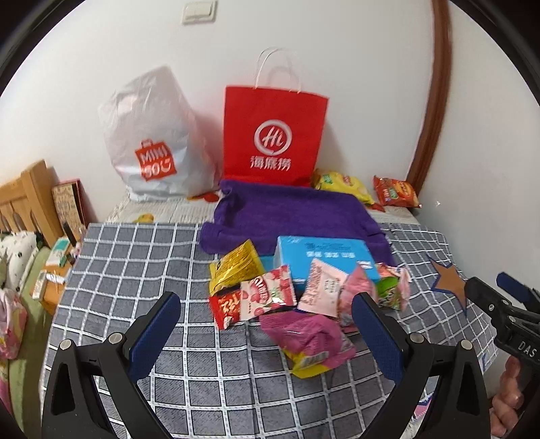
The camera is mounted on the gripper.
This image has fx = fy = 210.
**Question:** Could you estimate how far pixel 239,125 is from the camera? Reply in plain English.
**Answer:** From where the picture was taken, pixel 239,125 is about 0.415 meters away.

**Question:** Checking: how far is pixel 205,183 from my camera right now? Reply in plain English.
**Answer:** The distance from the camera to pixel 205,183 is 0.490 meters.

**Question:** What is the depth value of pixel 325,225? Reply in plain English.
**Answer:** The distance between the lens and pixel 325,225 is 0.454 meters.

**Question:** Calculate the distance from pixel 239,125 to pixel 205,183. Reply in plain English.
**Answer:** The direct distance between pixel 239,125 and pixel 205,183 works out to 0.166 meters.

